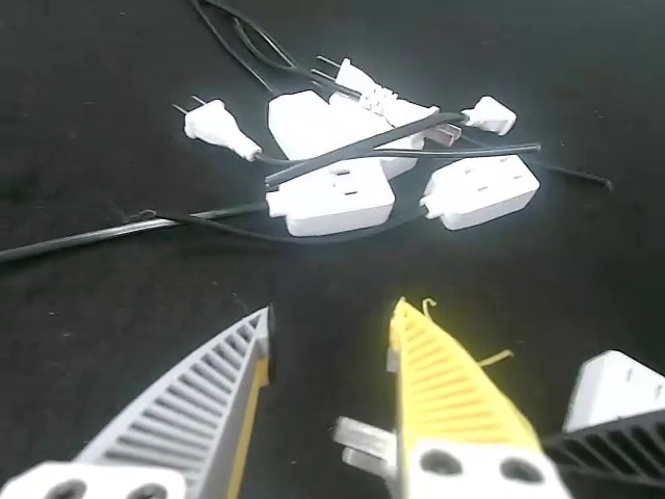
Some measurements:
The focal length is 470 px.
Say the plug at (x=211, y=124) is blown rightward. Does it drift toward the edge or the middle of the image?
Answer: the middle
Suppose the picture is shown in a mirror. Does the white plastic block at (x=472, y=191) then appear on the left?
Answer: yes
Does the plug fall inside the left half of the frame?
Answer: yes
